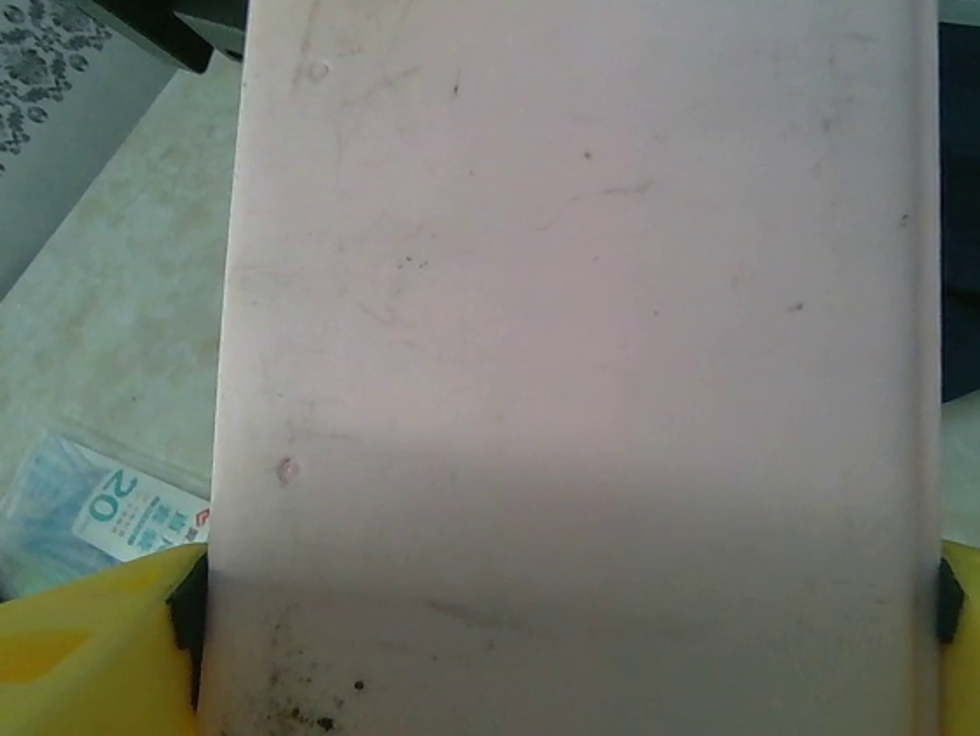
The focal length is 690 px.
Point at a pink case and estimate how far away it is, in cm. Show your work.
Pixel: (577, 301)
Edges: (222, 318), (938, 318)
Apparent size = 938 − 222 = 716 px
Real size ≈ 8.8 cm
Depth = focal length × real size / apparent size = 690 × 8.8 / 716 = 8.5 cm
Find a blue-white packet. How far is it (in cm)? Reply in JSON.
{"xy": [96, 511], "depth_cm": 42.8}
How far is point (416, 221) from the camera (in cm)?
8.6
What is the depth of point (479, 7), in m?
0.09
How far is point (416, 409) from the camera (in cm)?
8.4
